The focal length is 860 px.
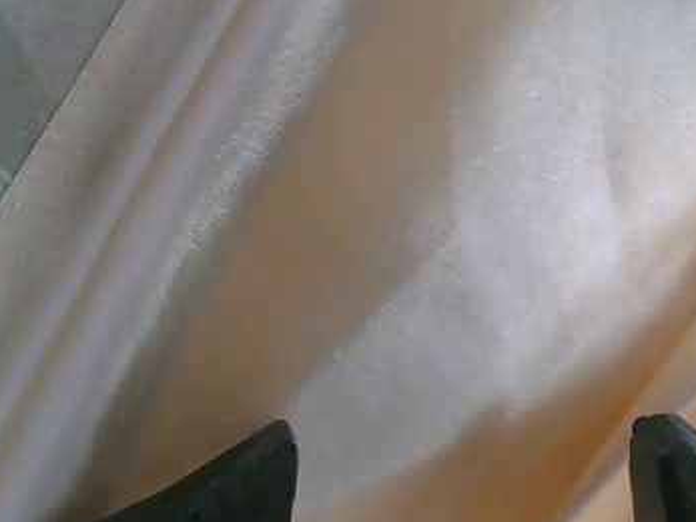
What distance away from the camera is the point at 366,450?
0.172 meters

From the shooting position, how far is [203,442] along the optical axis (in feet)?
0.536

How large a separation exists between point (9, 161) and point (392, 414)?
0.080 meters

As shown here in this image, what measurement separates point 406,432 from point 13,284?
0.075 metres

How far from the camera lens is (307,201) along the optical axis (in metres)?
0.158

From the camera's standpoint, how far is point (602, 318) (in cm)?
18.1

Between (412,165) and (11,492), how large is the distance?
88mm

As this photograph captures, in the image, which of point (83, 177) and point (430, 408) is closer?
point (83, 177)

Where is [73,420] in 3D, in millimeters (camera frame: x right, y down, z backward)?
(-45, 27, -156)

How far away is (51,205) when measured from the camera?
0.148 m

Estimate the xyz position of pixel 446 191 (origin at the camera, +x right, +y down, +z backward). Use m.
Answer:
(0.019, -0.013, -0.165)

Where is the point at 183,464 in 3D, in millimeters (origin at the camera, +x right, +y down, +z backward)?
(-29, 37, -163)

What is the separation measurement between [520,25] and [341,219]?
0.162 ft

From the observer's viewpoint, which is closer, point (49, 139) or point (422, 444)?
point (49, 139)

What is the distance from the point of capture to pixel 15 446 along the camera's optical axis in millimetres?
155

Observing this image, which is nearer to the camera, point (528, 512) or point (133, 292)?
point (133, 292)

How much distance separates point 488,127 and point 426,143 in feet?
0.042

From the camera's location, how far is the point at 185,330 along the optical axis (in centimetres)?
15.8

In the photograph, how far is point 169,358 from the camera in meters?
0.158

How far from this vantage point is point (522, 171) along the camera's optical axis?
16.7 centimetres

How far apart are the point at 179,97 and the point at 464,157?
0.169 feet
